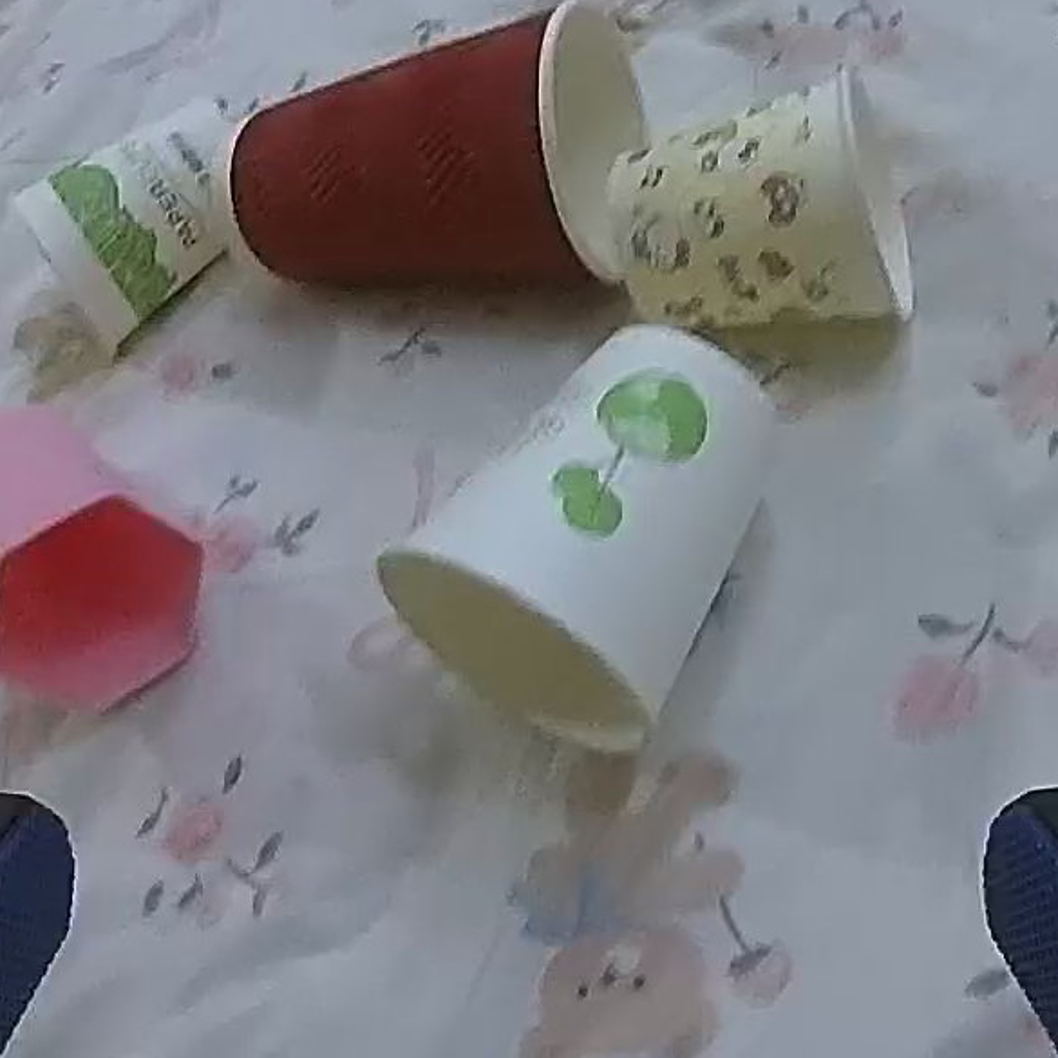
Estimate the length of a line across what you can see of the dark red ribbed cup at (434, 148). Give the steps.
Physical span ≈ 7.2 cm
Edges: (434, 46), (434, 284)
Span in the image = 284 - 46 = 238 px
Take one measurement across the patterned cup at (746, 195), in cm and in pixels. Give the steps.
Physical span ≈ 5.5 cm
Edges: (722, 120), (785, 318)
Span in the image = √((785 - 722)² + (318 - 120)²) = 208 px
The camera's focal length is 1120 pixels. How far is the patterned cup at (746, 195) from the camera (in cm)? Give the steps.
Depth = focal length · physical span / span in the image = 1120 · 5.5 / 208 = 29.6 cm
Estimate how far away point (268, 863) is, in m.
0.273
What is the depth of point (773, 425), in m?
0.259
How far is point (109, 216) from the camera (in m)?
0.359
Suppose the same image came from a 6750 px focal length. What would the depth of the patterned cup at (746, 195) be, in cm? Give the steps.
Depth = focal length · physical span / span in the image = 6750 · 5.5 / 208 = 178.5 cm
